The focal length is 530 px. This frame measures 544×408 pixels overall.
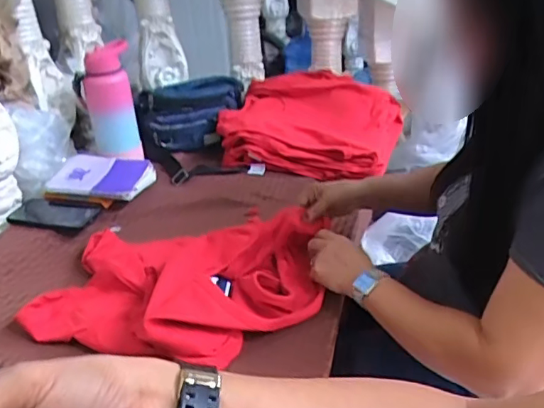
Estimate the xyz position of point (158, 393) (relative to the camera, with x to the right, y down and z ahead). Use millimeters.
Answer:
(-65, 109, 306)

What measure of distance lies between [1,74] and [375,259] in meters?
0.833

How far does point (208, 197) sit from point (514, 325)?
2.138 feet

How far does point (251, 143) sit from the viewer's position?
113.1 cm

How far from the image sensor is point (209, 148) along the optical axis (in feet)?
3.950

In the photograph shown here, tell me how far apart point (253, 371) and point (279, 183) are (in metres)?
0.458

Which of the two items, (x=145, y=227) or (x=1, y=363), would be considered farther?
(x=145, y=227)

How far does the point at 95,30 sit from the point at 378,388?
112.4 cm

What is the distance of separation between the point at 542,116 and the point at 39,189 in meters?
0.905

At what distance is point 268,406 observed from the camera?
32.4 cm

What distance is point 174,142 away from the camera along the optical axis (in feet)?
3.881

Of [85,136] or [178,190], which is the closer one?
[178,190]

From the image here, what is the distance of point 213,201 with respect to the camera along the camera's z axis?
1.043 m

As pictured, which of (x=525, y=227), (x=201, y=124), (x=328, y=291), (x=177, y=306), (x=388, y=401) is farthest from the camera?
(x=201, y=124)

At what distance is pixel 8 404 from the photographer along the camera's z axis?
0.846ft

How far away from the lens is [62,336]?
70.3cm

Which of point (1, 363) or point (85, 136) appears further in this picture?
point (85, 136)

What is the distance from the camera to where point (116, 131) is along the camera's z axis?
3.708ft

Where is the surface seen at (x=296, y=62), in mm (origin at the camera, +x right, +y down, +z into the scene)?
(127, -733, 2746)

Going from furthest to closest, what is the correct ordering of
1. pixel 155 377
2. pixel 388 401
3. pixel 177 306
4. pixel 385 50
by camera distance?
pixel 385 50 > pixel 177 306 > pixel 388 401 > pixel 155 377

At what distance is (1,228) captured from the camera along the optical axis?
3.275 feet

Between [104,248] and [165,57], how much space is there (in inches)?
25.02

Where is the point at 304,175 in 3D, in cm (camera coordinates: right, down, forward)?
(6.7, -6.0, 110.0)
